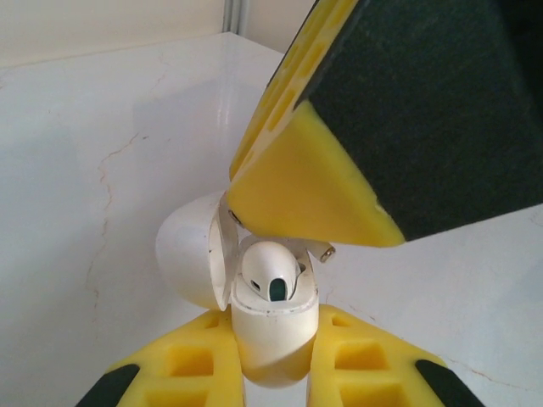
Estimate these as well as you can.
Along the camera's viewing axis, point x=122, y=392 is 5.5cm out.
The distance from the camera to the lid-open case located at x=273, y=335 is 6.8cm.
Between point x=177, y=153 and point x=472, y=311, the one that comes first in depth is point x=472, y=311.
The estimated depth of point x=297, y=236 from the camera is 7.8cm.
